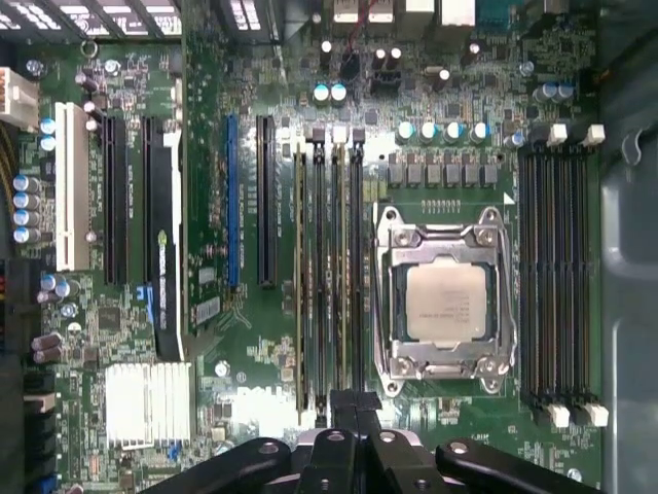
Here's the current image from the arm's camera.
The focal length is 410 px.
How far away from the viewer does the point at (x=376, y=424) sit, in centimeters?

12.6 cm

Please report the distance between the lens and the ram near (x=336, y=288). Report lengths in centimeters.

22.2 cm

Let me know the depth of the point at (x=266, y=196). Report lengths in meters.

0.221 m

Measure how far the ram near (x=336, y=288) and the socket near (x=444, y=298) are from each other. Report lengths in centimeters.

5.8 cm

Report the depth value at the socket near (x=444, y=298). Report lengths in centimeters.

21.8 cm

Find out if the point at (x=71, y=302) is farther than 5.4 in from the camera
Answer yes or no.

Yes

